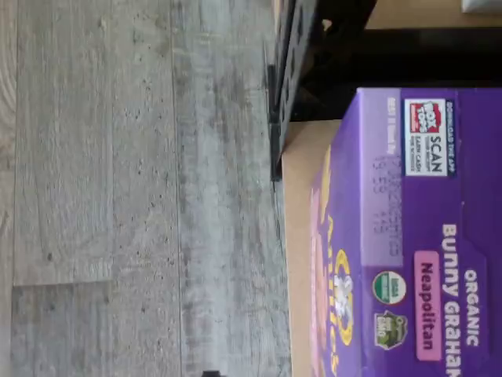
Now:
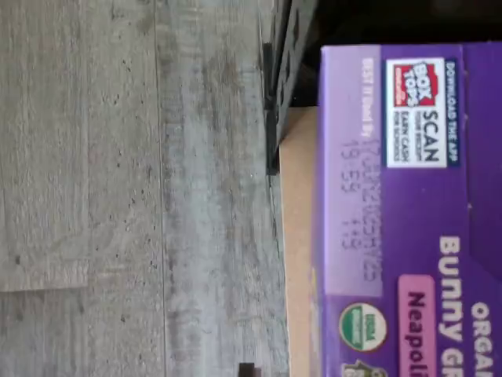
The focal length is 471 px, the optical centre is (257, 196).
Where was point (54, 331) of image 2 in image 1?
[82, 320]
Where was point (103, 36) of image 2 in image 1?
[126, 59]
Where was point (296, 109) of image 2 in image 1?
[296, 124]
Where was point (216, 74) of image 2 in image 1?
[225, 91]
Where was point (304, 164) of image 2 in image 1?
[304, 171]
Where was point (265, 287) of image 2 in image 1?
[270, 281]
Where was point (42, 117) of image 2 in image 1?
[72, 130]
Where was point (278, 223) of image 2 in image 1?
[281, 224]
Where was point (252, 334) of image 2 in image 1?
[258, 324]
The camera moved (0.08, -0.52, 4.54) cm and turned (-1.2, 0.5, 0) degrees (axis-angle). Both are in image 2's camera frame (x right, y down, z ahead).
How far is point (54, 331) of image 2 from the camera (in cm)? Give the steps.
Same point in image 1: (82, 320)
Lens distortion: small
With the camera's turn undone = (82, 320) rotated by (1.2, -0.5, 0) degrees = (78, 310)
Shift in x = 78 − 54 = 24 px
Pixels from centre = 78 − 257 = -179 px
Depth = (focal length × move right − pixels from centre × move ahead) / shift = (471 × 0.08 − (-179) × 4.54) / 24 = (37.68 − (-812.66)) / 24 = 850.34 / 24 = 35.4 cm
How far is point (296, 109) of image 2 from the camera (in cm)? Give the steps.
Same point in image 1: (296, 124)
Lens distortion: small
With the camera's turn undone = (296, 124) rotated by (1.2, -0.5, 0) degrees = (292, 114)
Shift in y = 114 − 109 = 5 px, too small to triangulate
Estimated depth ≈ 31.4 cm
